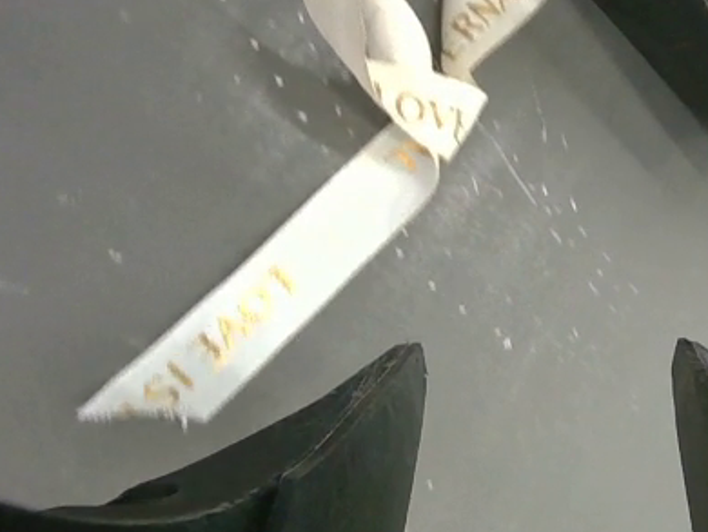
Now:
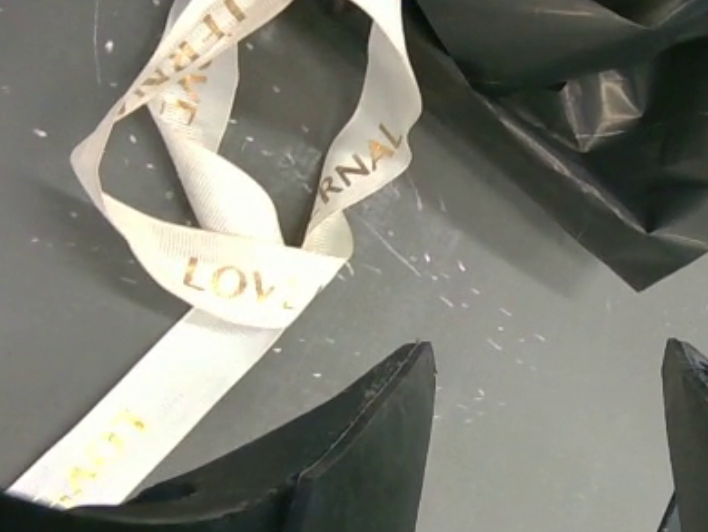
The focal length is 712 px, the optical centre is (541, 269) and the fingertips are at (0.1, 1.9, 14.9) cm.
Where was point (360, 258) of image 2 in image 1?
[485, 178]
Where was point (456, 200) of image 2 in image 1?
[576, 140]
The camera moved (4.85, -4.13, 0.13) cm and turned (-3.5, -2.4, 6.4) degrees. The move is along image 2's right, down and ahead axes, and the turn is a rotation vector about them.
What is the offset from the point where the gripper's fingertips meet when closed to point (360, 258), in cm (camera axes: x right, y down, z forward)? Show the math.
Same point in image 1: (485, 178)
Lens distortion: small
With the camera's turn undone = (485, 178) rotated by (3.5, 2.4, -6.4) degrees = (502, 139)
Disparity in x = 502 - 360 = 142 px
Pixels from centre = 502 - 541 = -39 px
Depth = (focal length · move right - pixels from centre · move ahead) / disparity = (712 · 4.85 - (-39) · 0.13) / 142 = (3453.2 - (-5.07)) / 142 = 3458.27 / 142 = 24.4 cm
Right of the camera = (x - centre x) · depth / focal length = (360 - 541) · 24.4 / 712 = -6.2 cm
Down from the camera = (y - centre y) · depth / focal length = (258 - 269) · 24.4 / 712 = -0.4 cm
From the fingertips = (right, down, depth) - fingertips = (-6.2, -0.4, 24.4) - (0.1, 1.9, 14.9) = (-6.3, -2.3, 9.5) cm
Between the fingers? no
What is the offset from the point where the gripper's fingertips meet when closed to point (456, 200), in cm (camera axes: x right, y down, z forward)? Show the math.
Same point in image 1: (576, 140)
Lens distortion: small
With the camera's turn undone = (576, 140) rotated by (3.5, 2.4, -6.4) degrees = (589, 89)
Disparity in x = 589 - 456 = 133 px
Pixels from centre = 589 - 541 = 48 px
Depth = (focal length · move right - pixels from centre · move ahead) / disparity = (712 · 4.85 - 48 · 0.13) / 133 = (3453.2 - 6.24) / 133 = 3446.96 / 133 = 25.9 cm
Right of the camera = (x - centre x) · depth / focal length = (456 - 541) · 25.9 / 712 = -3.1 cm
Down from the camera = (y - centre y) · depth / focal length = (200 - 269) · 25.9 / 712 = -2.5 cm
From the fingertips = (right, down, depth) - fingertips = (-3.1, -2.5, 25.9) - (0.1, 1.9, 14.9) = (-3.2, -4.4, 11.0) cm
Between the fingers? no
